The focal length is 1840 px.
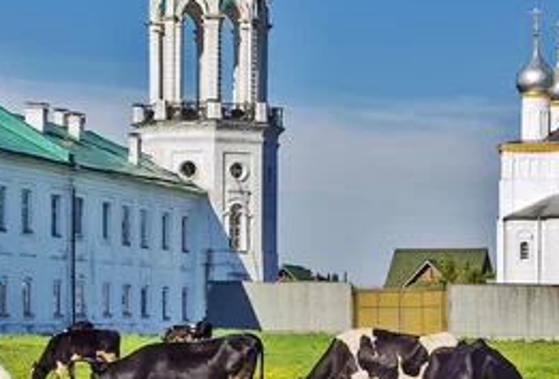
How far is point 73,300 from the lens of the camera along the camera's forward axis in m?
73.0

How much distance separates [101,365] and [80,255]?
47795 millimetres

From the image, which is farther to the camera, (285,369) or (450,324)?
(450,324)

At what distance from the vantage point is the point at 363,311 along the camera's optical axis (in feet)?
224

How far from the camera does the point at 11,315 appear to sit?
67.2 m

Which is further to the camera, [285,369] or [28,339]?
[28,339]

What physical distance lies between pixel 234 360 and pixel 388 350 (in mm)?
3288

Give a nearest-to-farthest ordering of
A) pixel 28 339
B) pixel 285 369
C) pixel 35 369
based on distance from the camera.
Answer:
1. pixel 35 369
2. pixel 285 369
3. pixel 28 339

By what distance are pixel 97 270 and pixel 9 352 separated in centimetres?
3252

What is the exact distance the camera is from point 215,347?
21.4 m

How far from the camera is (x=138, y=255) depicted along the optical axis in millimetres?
79812

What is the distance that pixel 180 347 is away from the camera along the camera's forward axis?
21709 millimetres

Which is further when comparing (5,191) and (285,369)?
(5,191)

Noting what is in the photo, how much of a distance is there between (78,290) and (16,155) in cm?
791

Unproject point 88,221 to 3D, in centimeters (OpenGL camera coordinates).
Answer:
(-766, -129, -7502)

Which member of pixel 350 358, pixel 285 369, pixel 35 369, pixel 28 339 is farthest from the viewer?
pixel 28 339

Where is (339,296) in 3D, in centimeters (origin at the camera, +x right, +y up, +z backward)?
(230, -411, -7074)

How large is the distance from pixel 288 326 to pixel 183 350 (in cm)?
5431

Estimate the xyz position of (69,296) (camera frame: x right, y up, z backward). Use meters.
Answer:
(-8.16, -4.17, -72.64)

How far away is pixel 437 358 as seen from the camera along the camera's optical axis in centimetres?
1356

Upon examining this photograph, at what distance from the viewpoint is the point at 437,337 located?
2428cm

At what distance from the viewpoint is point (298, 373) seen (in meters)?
36.4

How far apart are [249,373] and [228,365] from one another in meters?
0.29
